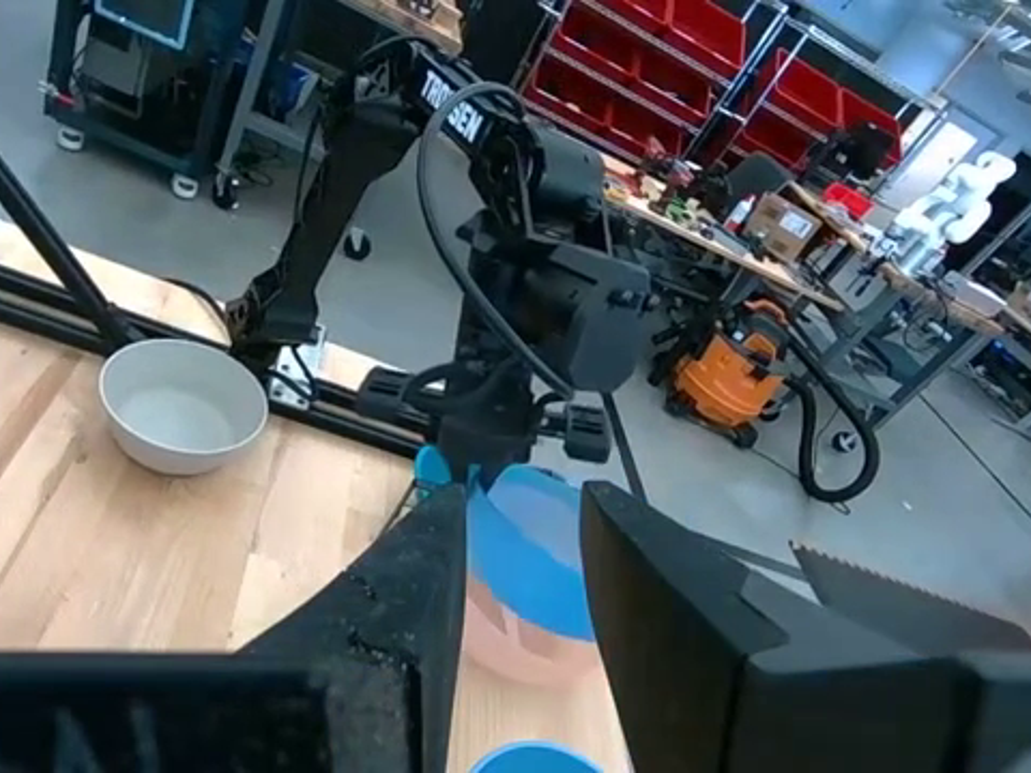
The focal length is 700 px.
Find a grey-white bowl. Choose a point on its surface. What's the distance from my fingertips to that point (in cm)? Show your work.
Where the fingertips would meet: at (518, 510), depth ≈ 10.9 cm
Grey-white bowl: at (183, 398), depth ≈ 78.9 cm
Forward = object depth - fingertip depth = 78.9 - 10.9 = 68.0 cm
Right of the fingertips ≈ -31.5 cm
Down from the fingertips ≈ -1.1 cm
Straight-line distance = sqrt(forward^2 + right^2 + down^2) = sqrt(68.0^2 + (-31.5)^2 + (-1.1)^2) = 74.9 cm
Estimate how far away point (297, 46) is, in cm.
295.5
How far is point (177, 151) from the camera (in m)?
2.867
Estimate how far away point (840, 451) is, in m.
3.606
